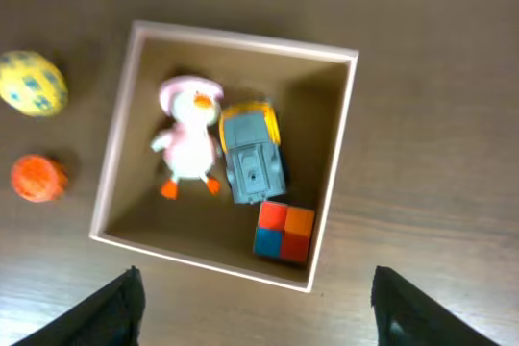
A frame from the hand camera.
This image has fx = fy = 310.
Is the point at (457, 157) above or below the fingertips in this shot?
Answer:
above
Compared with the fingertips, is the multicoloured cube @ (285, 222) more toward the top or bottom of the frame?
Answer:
top
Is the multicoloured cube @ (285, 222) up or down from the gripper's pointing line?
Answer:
down
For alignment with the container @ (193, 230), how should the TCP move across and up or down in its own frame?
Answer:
left: 6.5 centimetres, down: 13.6 centimetres
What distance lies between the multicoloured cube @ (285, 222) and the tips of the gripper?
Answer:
19.6 centimetres
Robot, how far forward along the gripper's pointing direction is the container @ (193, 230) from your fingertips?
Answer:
22.2 centimetres
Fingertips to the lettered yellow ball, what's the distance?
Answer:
36.1 centimetres
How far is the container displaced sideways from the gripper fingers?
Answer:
left: 6.5 centimetres
